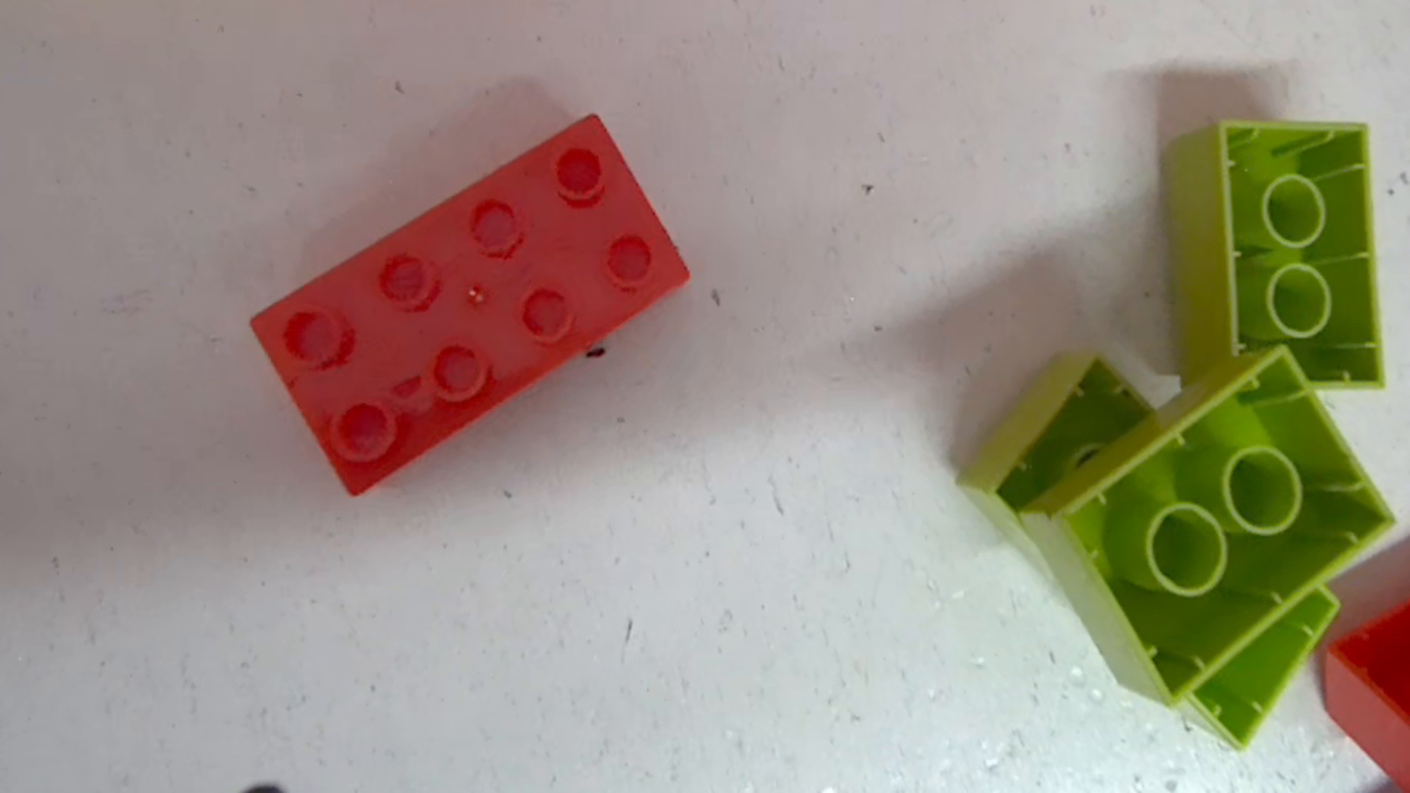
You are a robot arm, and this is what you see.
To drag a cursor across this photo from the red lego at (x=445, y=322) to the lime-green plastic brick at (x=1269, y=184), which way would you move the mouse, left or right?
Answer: Right.
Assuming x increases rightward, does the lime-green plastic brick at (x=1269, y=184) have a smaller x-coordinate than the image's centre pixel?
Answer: No.
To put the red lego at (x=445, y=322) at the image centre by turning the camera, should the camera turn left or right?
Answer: Left.
